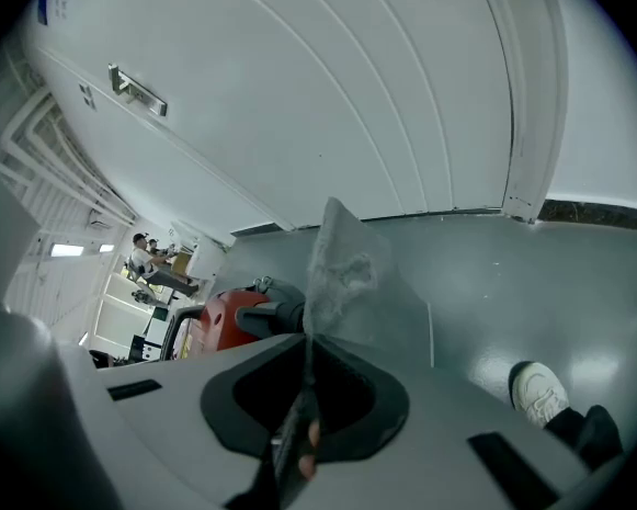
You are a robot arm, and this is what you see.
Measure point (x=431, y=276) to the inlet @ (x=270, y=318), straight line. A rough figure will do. About 46 centimeters
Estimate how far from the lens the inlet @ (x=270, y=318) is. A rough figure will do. About 16 centimeters
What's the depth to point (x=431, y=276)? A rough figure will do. About 43 centimeters
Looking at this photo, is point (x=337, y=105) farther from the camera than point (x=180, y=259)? No
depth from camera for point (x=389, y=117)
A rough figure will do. About 28 centimeters
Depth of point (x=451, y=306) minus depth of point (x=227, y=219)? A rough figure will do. About -85 centimeters
